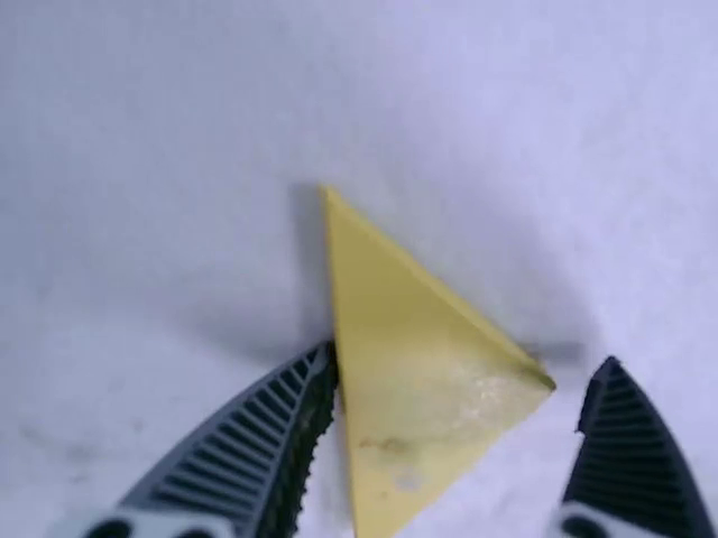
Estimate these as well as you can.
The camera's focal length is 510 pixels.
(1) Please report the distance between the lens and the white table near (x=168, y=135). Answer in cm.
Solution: ~11 centimetres
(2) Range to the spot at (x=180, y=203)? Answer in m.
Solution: ~0.12 metres
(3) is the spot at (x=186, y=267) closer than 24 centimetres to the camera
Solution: yes
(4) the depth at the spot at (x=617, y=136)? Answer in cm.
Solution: ~11 centimetres
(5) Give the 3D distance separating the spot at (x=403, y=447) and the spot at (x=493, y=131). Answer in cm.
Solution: ~8 centimetres
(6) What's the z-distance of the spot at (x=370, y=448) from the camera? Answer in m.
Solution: ~0.13 metres
